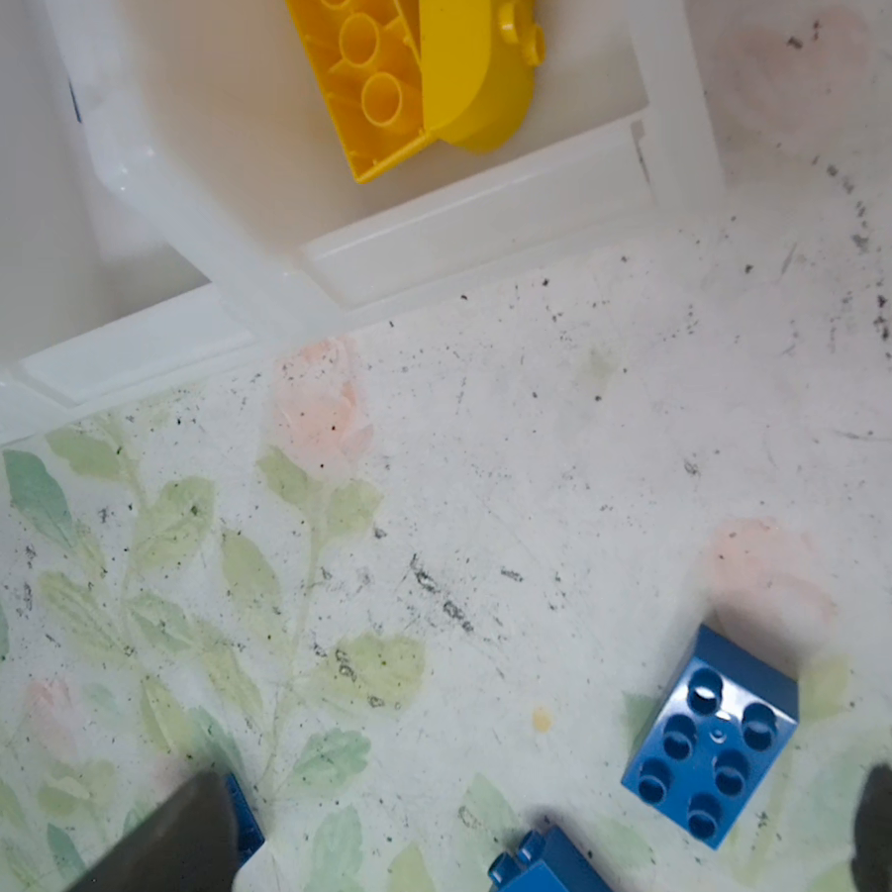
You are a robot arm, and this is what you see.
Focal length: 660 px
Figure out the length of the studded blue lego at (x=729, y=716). 5.1 cm
